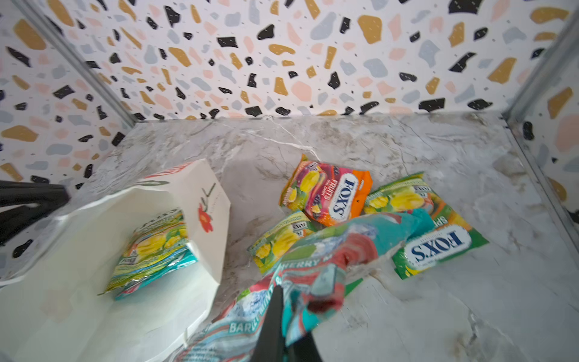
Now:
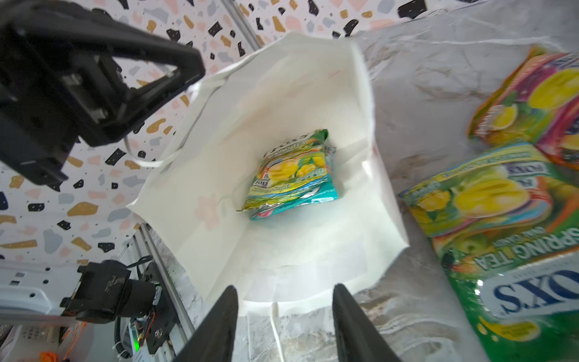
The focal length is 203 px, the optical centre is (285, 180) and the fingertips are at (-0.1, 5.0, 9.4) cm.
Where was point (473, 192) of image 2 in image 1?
[279, 242]
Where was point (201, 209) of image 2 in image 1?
[50, 303]
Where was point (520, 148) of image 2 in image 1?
[297, 214]
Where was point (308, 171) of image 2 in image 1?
[174, 242]
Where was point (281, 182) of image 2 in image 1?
[149, 255]
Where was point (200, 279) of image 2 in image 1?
out of view
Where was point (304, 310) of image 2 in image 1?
[163, 358]
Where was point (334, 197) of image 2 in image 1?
[197, 260]
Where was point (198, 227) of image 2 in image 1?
[45, 323]
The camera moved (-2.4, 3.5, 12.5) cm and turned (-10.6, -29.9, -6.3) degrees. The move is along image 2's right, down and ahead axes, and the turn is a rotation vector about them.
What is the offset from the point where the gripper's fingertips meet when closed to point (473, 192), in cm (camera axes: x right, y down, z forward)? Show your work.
In image 1: (279, 242)
Lens distortion: small
Corrected for the turn = (279, 242) rotated by (10.6, 29.9, 6.3) degrees = (386, 212)
Disparity in x = 386 - 473 = -87 px
Pixels from centre = 386 - 285 = 101 px
Depth = (focal length * move right - pixels from centre * move ahead) / disparity = (203 * (-2.4) - 101 * 12.5) / (-87) = (-487.2 - 1262.5) / (-87) = -1749.7 / (-87) = 20.1 cm
Right of the camera = (x - centre x) * depth / focal length = (473 - 285) * 20.1 / 203 = 18.6 cm
Down from the camera = (y - centre y) * depth / focal length = (192 - 180) * 20.1 / 203 = 1.2 cm
From the fingertips = (right, down, depth) - fingertips = (18.6, 1.2, 20.1) - (-0.1, 5.0, 9.4) = (18.7, -3.8, 10.7) cm
Between the fingers? no
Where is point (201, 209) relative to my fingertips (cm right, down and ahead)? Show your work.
In image 1: (50, 303)
Lens distortion: small, but non-square pixels can throw off triangulation
Depth by eye ≈ 23.4 cm
Right of the camera ≈ -9.7 cm
Down from the camera ≈ 3.1 cm
From the fingertips = (right, down, depth) - fingertips = (-9.7, 3.1, 23.4) - (-0.1, 5.0, 9.4) = (-9.6, -1.9, 14.0) cm
Between the fingers? no
